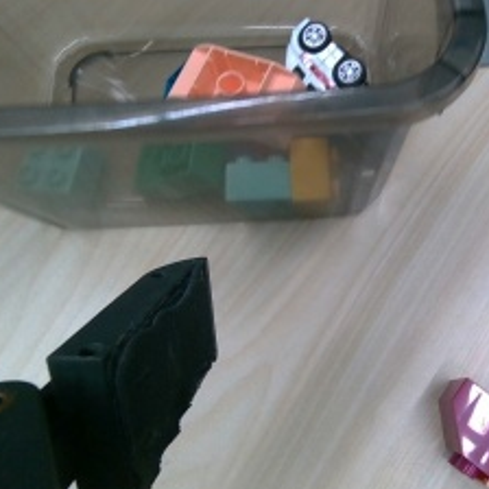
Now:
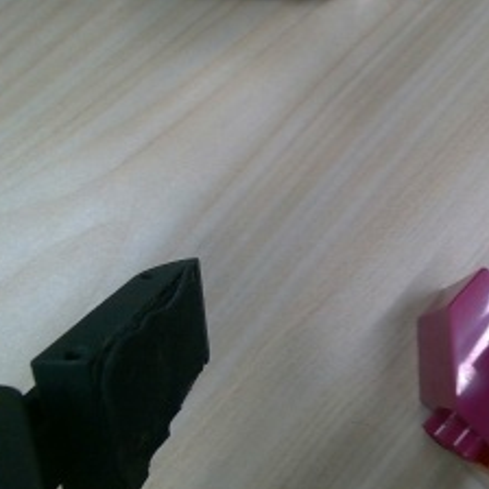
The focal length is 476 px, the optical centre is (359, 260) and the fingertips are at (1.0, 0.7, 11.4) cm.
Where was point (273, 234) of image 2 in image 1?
[352, 360]
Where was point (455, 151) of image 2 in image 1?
[448, 295]
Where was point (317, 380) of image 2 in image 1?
[387, 440]
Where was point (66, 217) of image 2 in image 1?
[238, 366]
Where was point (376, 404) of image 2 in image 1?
[422, 452]
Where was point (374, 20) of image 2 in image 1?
[389, 219]
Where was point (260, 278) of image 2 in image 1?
[348, 387]
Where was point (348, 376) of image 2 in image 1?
[404, 437]
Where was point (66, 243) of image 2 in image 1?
[241, 381]
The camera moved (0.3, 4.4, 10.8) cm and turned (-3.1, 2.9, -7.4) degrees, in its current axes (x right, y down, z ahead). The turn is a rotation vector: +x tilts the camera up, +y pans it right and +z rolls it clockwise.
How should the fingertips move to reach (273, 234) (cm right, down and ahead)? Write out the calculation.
Same point in image 1: (352, 360)
Lens distortion: small
Without the rotation = (352, 360) rotated by (3.1, -2.9, 7.4) degrees = (317, 330)
Parallax in y = 330 - 234 = 96 px
Pixels from centre = 330 - 260 = 70 px
Depth = (focal length × move down - pixels from centre × move ahead) / parallax = (476 × 4.4 - 70 × 10.8) / 96 = (2094.4 - 756) / 96 = 1338.4 / 96 = 13.9 cm
Right of the camera = (x - centre x) × depth / focal length = (273 - 359) × 13.9 / 476 = -2.5 cm
Down from the camera = (y - centre y) × depth / focal length = (234 - 260) × 13.9 / 476 = -0.8 cm
From the fingertips = (right, down, depth) - fingertips = (-2.5, -0.8, 13.9) - (1.0, 0.7, 11.4) = (-3.5, -1.5, 2.5) cm
Between the fingers? no
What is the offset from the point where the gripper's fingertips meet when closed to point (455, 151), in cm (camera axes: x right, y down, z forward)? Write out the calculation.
Same point in image 1: (448, 295)
Lens distortion: small
Without the rotation = (448, 295) rotated by (3.1, -2.9, 7.4) degrees = (420, 279)
Parallax in y = 279 - 151 = 128 px
Pixels from centre = 279 - 260 = 19 px
Depth = (focal length × move down - pixels from centre × move ahead) / parallax = (476 × 4.4 - 19 × 10.8) / 128 = (2094.4 - 205.2) / 128 = 1889.2 / 128 = 14.8 cm
Right of the camera = (x - centre x) × depth / focal length = (455 - 359) × 14.8 / 476 = 3.0 cm
Down from the camera = (y - centre y) × depth / focal length = (151 - 260) × 14.8 / 476 = -3.4 cm
From the fingertips = (right, down, depth) - fingertips = (3.0, -3.4, 14.8) - (1.0, 0.7, 11.4) = (2.0, -4.1, 3.4) cm
Between the fingers? no
